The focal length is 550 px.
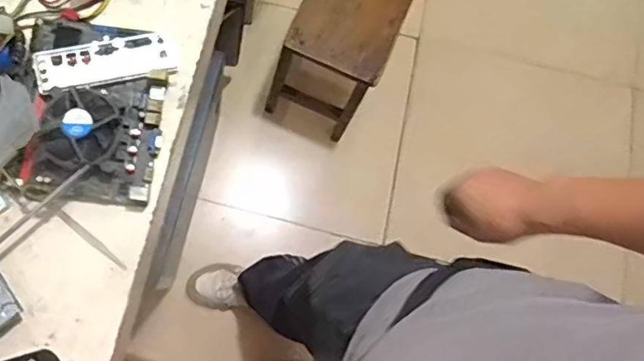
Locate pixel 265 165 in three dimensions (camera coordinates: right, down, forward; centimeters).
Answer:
(-16.1, -4.2, 152.3)

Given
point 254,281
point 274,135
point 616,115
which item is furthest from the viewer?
point 616,115

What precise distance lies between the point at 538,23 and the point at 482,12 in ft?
0.508

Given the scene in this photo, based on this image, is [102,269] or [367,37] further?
[367,37]

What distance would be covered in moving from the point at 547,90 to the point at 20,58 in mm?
1589

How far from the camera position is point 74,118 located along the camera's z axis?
0.553 meters

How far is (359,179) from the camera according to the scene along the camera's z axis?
1.511m

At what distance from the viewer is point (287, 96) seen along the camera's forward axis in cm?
143.4

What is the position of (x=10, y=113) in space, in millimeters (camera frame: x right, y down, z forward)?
(-323, -68, 523)

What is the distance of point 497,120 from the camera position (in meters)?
1.885

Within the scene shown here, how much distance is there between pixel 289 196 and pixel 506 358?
121.0 cm

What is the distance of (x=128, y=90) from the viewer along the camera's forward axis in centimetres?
61.6

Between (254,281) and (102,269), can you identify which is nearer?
(102,269)

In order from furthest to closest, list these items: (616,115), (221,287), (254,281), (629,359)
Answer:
(616,115)
(221,287)
(254,281)
(629,359)

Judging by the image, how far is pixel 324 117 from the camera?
1.461m

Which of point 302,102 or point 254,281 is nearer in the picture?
point 254,281

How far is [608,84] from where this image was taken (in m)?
1.718

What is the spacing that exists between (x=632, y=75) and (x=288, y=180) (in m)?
0.992

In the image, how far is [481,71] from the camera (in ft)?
5.977

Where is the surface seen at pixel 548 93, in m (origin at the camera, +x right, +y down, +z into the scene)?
(0.658, -0.270, 1.798)

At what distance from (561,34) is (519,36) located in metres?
0.106

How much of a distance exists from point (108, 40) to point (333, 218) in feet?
3.250

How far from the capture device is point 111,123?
57.8 centimetres
